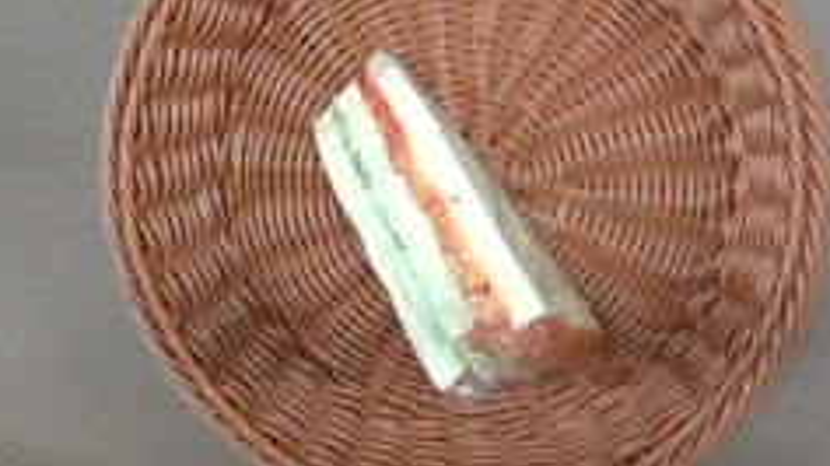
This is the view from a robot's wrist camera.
Operator: False or true: the sandwich is not larger than the basket at pixel column 572, row 1 in real life?
(A) true
(B) false
Robot: A
Operator: The basket at pixel column 572, row 1 is smaller than the sandwich in real life: false or true?
(A) true
(B) false
Robot: B
